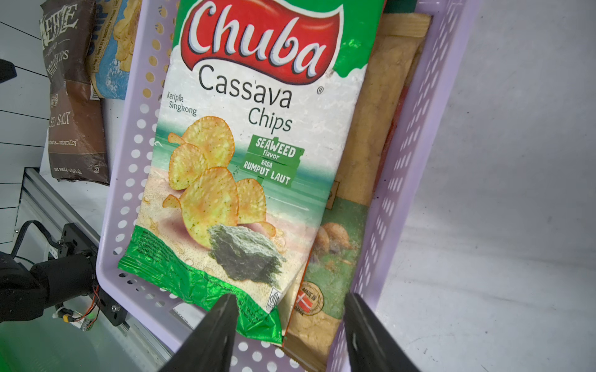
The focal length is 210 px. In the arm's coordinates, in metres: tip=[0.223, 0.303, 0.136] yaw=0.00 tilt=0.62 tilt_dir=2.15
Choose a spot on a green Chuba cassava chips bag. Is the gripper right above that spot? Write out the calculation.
Green Chuba cassava chips bag: pixel (268, 61)
Going straight down, the gripper lands at: (325, 259)
Gap right in the picture ≈ -0.036 m
Gap up in the picture ≈ 0.140 m
Picture right, in the arm's axes = (cos(yaw), sin(yaw)) = (cos(0.00), sin(0.00)) = (1.000, 0.000)
Picture up, in the arm's axes = (-sin(yaw), cos(yaw)) = (0.000, 1.000)
Move = gap right * picture right + gap up * picture up = -0.036 * (1.000, 0.000) + 0.140 * (0.000, 1.000) = (-0.036, 0.140) m
Goal = tip + move = (0.223, 0.303) + (-0.036, 0.140) = (0.187, 0.443) m
Distance to move = sqrt((-0.036)^2 + 0.140^2) = 0.145 m
Lined up (within 0.02 m)? 0.145 >= 0.02, so no
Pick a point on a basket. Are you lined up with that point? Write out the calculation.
Basket: pixel (146, 300)
Going straight down, the gripper lands at: (325, 259)
Gap right in the picture ≈ -0.170 m
Gap up in the picture ≈ -0.049 m
Picture right, in the arm's axes = (cos(yaw), sin(yaw)) = (cos(0.00), sin(0.00)) = (1.000, 0.000)
Picture up, in the arm's axes = (-sin(yaw), cos(yaw)) = (0.000, 1.000)
Move = gap right * picture right + gap up * picture up = -0.170 * (1.000, 0.000) + (-0.049) * (0.000, 1.000) = (-0.170, -0.049) m
Goal = tip + move = (0.223, 0.303) + (-0.170, -0.049) = (0.053, 0.254) m
Distance to move = sqrt((-0.170)^2 + (-0.049)^2) = 0.177 m
Lined up (within 0.02 m)? 0.177 >= 0.02, so no
